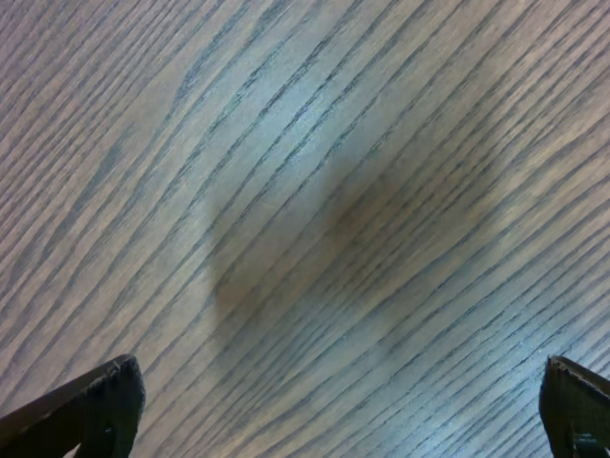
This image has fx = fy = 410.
What's the range from the camera to the spot at (x=224, y=353)? A rough figure will do.
Judging by eye, the spot at (x=224, y=353) is 18 cm from the camera.

Not the pixel distance, the real one: how far is the spot at (x=520, y=374) from the spot at (x=224, y=353)? A rough figure will do.
Going straight from the spot at (x=520, y=374) to the spot at (x=224, y=353) covers 13 cm.

the spot at (x=223, y=185) further than 7 cm from cam
yes

Checking: how far is the spot at (x=280, y=228) from my camera right now? A rough figure will do.
The photo places the spot at (x=280, y=228) at a depth of 17 cm.

how about the spot at (x=601, y=359), is it farther than 40 cm from the camera
no

Depth of the spot at (x=240, y=276) from the viewer? A rough figure will do.
From the lens, the spot at (x=240, y=276) is about 18 cm away.

